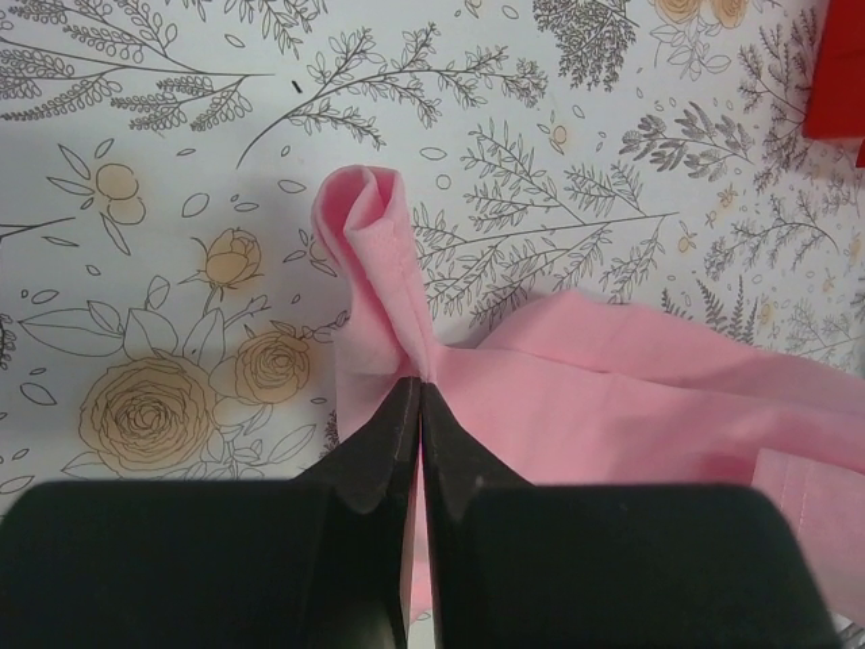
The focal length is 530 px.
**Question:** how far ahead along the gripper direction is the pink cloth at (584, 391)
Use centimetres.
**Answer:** Approximately 5.2 centimetres

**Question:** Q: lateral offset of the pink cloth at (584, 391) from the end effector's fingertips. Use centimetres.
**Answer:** 7.5 centimetres right

